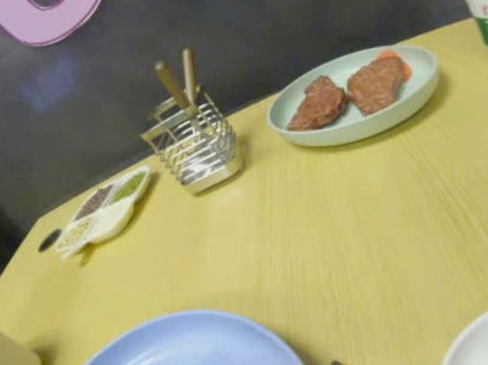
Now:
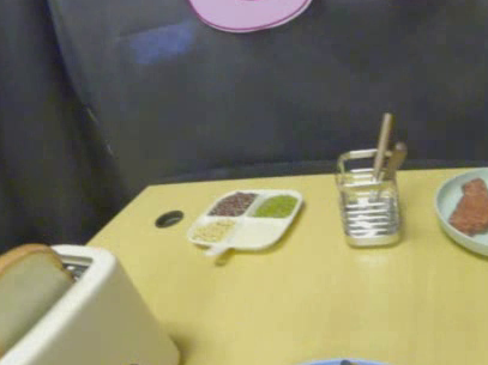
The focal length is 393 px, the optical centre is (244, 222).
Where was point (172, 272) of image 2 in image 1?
[45, 288]
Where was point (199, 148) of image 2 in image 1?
[68, 163]
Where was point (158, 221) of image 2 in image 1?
[41, 247]
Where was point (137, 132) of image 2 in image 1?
[8, 169]
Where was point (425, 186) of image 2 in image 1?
[272, 111]
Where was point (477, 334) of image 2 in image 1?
[347, 234]
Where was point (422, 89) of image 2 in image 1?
[242, 23]
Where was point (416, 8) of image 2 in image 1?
out of view
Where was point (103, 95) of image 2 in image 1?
out of view
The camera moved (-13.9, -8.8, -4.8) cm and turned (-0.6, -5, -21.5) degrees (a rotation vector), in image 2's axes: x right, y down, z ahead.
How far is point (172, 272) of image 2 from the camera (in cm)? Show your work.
Match in image 1: (45, 288)
Lens distortion: too large to triangulate
Depth by eye ≈ 56.2 cm
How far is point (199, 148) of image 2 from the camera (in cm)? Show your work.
Match in image 1: (68, 163)
Lens distortion: too large to triangulate
Depth by eye ≈ 89.3 cm
